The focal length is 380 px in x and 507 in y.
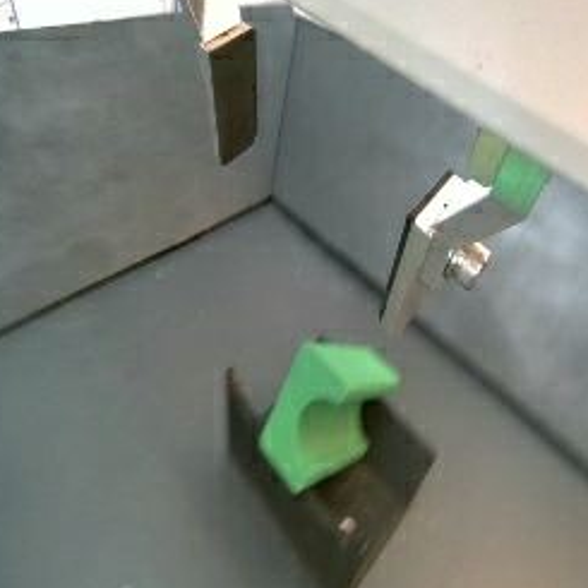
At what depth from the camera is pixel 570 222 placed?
366 mm

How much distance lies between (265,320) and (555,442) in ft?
0.927

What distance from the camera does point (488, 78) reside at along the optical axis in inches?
2.54

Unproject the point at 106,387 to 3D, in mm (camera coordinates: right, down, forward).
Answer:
(-166, 62, 327)

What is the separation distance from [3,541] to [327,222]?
1.272 feet

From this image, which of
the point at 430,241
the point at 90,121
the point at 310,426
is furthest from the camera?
the point at 90,121

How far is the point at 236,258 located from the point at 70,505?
25.8 centimetres

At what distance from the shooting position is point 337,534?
21.2 cm

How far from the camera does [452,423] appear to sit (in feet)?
1.129

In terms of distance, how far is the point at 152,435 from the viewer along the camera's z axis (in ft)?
0.999

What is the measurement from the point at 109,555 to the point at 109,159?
30.3 centimetres

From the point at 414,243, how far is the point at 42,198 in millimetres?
394

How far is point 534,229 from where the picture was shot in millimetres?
378

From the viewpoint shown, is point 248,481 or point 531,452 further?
point 531,452

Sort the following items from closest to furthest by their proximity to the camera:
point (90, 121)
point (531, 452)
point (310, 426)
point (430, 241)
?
1. point (430, 241)
2. point (310, 426)
3. point (531, 452)
4. point (90, 121)

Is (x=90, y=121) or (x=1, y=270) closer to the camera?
(x=1, y=270)

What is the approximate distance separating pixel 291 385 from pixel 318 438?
1.53 inches

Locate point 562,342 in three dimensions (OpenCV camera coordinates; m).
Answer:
(0.247, 0.033, 0.349)

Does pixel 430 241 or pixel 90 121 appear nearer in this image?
pixel 430 241

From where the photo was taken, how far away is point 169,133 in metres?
0.449

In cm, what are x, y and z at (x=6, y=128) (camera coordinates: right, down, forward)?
(-28.2, -12.2, 35.6)

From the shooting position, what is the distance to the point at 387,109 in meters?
0.477

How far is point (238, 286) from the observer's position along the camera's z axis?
1.396ft
